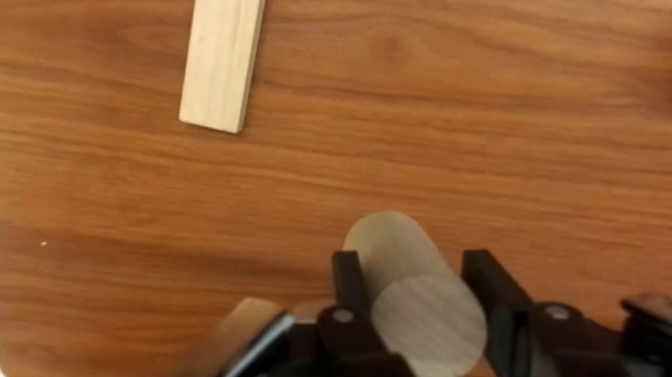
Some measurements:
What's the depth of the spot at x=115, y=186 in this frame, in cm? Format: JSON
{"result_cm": 31.0}

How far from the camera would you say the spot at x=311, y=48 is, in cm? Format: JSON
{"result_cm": 28.5}

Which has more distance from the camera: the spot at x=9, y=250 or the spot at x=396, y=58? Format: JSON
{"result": "spot at x=9, y=250"}

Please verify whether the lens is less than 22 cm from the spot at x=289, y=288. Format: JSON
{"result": false}

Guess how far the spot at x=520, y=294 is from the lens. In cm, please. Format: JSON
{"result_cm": 13.9}

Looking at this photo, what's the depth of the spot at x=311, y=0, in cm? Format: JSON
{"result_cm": 28.0}

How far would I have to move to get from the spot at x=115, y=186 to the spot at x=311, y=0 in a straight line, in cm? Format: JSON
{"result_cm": 14.3}

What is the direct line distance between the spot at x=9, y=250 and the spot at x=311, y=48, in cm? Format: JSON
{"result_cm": 20.7}

